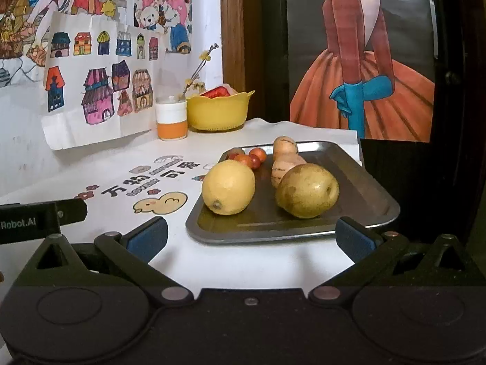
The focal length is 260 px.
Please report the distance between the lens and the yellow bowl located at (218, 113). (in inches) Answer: 26in
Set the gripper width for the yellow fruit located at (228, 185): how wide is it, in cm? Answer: 5cm
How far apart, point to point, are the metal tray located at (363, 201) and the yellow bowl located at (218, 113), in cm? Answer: 47cm
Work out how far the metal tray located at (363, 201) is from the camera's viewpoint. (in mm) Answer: 260mm
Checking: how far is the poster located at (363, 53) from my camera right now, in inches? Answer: 34in
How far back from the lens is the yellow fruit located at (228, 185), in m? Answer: 0.25m
